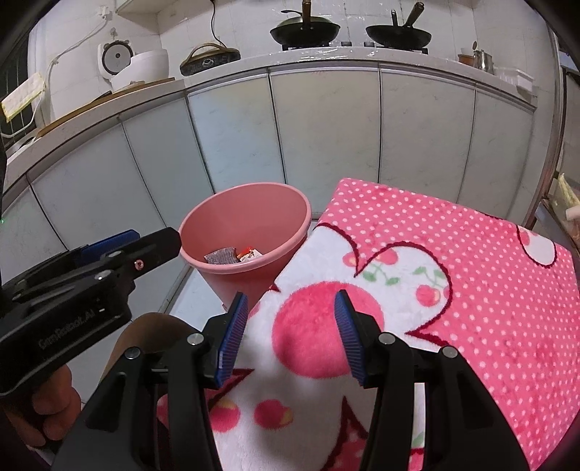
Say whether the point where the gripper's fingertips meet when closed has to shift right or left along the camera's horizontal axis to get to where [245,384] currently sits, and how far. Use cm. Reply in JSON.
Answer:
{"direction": "left", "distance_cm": 4.1}

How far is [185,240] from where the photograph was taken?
338mm

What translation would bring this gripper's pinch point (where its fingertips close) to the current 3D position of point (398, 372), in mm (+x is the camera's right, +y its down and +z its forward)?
(33, 6, -74)

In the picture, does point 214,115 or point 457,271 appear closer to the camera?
point 457,271

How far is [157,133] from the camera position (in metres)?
0.643

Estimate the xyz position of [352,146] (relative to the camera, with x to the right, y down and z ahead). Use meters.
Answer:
(0.236, -0.349, 0.777)

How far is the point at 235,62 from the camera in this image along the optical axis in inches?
24.04

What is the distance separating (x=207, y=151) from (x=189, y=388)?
1.029 m

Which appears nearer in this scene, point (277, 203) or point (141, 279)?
point (277, 203)

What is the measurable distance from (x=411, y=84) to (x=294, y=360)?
2.793 feet

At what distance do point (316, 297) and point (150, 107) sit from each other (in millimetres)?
818

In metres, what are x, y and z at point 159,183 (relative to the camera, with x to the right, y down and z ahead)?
(-0.479, -0.202, 0.697)

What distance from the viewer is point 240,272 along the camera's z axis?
0.892 feet

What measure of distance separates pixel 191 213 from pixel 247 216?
0.121m

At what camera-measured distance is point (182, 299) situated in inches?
32.52

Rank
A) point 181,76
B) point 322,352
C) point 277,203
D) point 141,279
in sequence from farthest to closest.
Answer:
point 181,76, point 141,279, point 277,203, point 322,352

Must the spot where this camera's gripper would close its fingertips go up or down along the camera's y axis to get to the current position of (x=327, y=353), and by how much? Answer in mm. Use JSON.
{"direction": "down", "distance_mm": 67}

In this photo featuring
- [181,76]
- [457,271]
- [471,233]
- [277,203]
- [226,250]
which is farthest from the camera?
[181,76]

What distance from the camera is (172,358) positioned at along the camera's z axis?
0.062 m

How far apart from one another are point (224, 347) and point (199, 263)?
22.2 cm

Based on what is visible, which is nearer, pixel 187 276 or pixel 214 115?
pixel 214 115

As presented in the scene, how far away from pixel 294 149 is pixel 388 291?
0.748 m

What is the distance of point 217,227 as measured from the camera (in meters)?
0.432

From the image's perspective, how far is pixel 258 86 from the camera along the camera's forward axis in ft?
2.229

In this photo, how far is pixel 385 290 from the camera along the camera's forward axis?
0.729 ft

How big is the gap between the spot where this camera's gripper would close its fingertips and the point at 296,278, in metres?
0.116

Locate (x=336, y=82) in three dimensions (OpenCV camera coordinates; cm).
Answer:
(16.0, -53.9, 62.1)
